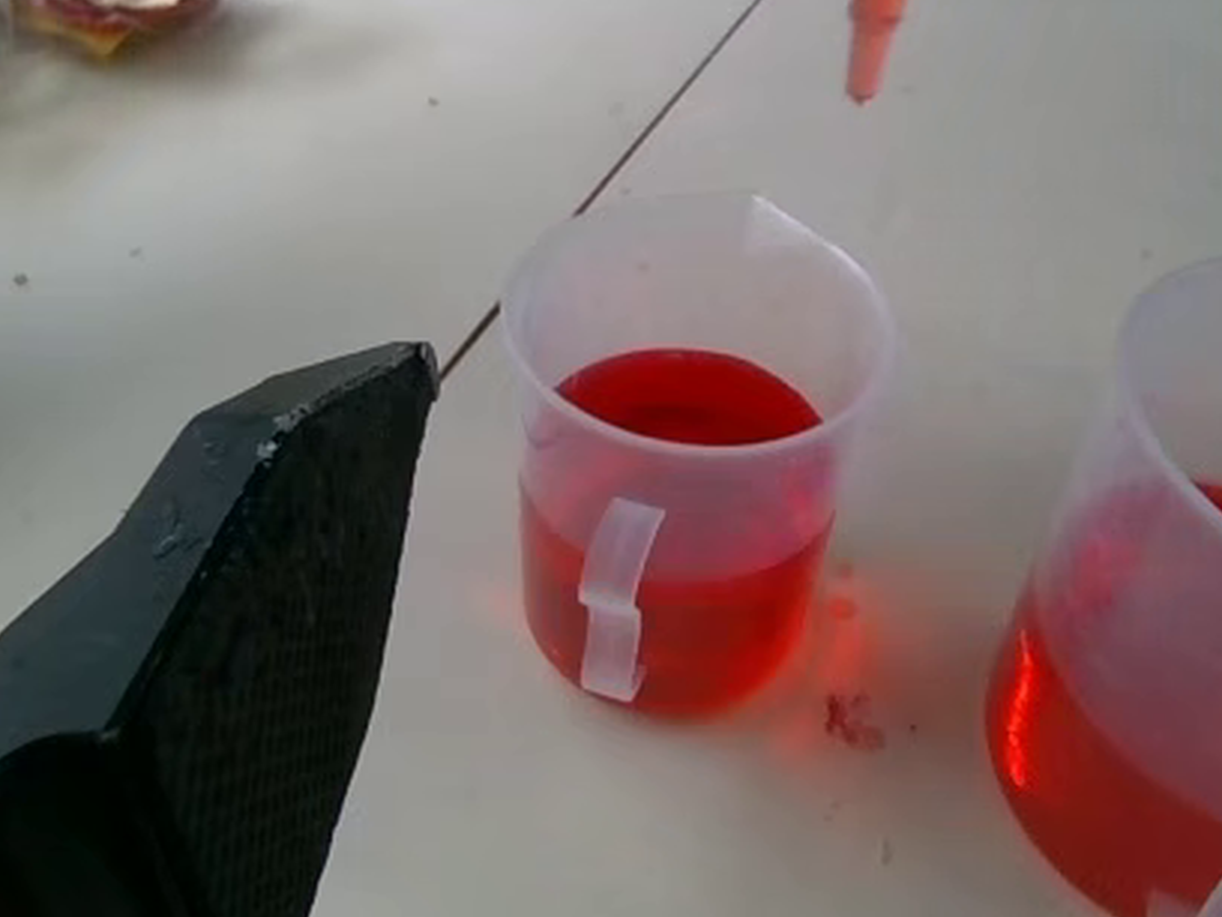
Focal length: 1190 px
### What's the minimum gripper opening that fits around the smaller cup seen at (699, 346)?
Roughly 6.4 centimeters

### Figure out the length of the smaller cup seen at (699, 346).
Roughly 10.8 centimeters

